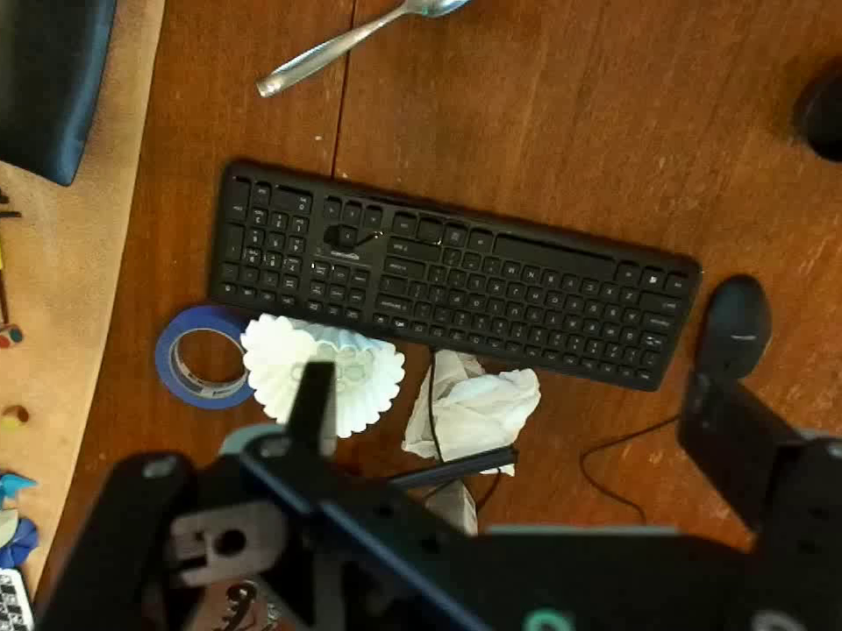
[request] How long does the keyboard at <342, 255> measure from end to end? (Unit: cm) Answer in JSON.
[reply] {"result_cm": 44.8}
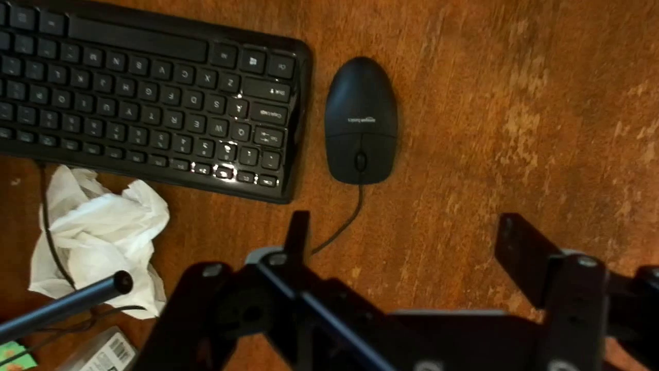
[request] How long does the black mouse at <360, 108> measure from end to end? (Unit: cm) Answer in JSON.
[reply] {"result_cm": 10.4}
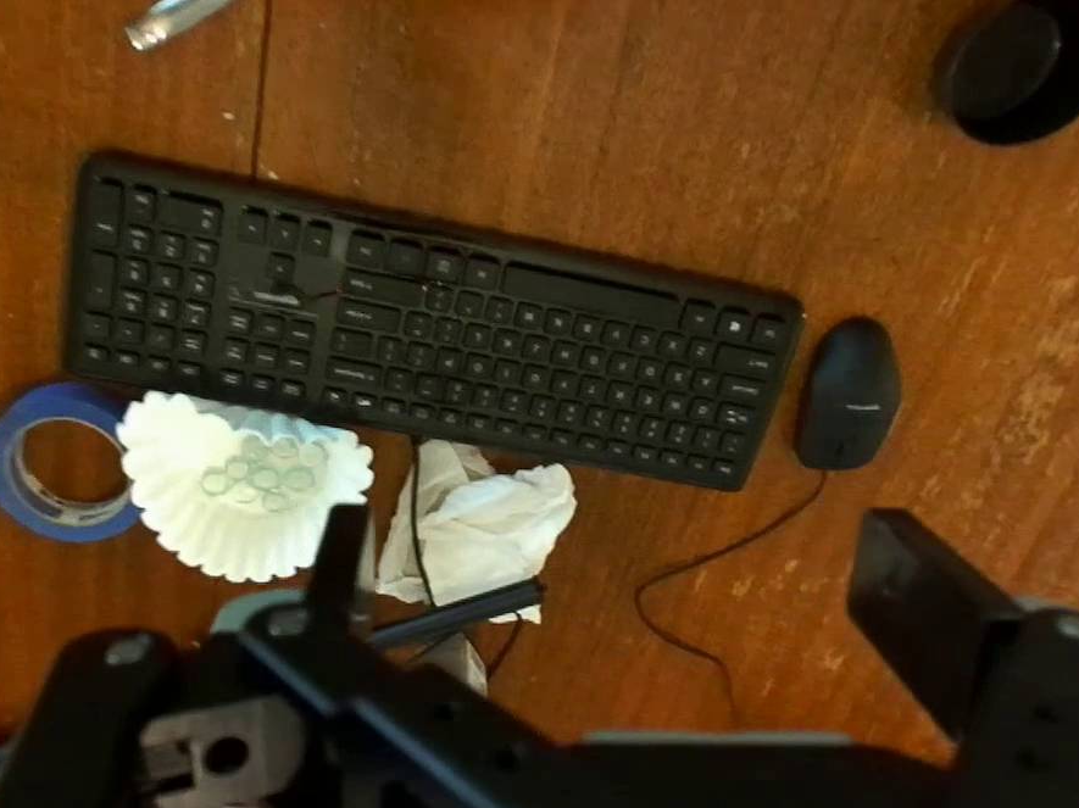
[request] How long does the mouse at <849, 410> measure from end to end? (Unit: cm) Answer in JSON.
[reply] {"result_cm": 10.3}
